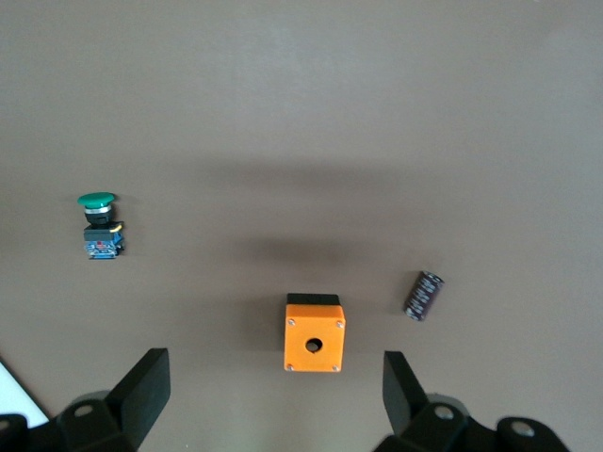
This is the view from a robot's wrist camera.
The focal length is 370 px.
[request] please estimate depth for the black cylinder at [423, 295]
Round it.
[reply] Seen from the camera, the black cylinder at [423, 295] lies at a depth of 48 centimeters.
[request] Tell me how far into the scene the spot at pixel [519, 119] sits, measured from the camera. Round it.
[reply] Measured from the camera, the spot at pixel [519, 119] is 43 centimeters away.
[request] What is the distance between the spot at pixel [281, 153] and the spot at pixel [397, 256], measured point to point? Round it.
[reply] The spot at pixel [281, 153] and the spot at pixel [397, 256] are 20 centimeters apart.
[request] Does the spot at pixel [300, 226] lie beyond 70 centimeters of the camera?
[reply] Nope.
